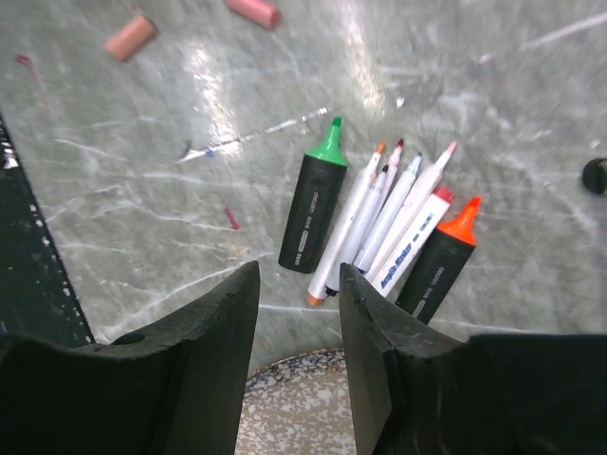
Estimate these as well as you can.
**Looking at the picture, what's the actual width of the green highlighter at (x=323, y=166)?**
27mm

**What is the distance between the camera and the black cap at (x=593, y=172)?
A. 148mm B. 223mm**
B. 223mm

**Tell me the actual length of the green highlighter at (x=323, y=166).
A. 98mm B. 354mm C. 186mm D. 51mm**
A. 98mm

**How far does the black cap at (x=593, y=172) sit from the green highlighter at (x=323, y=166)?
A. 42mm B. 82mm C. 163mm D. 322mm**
C. 163mm

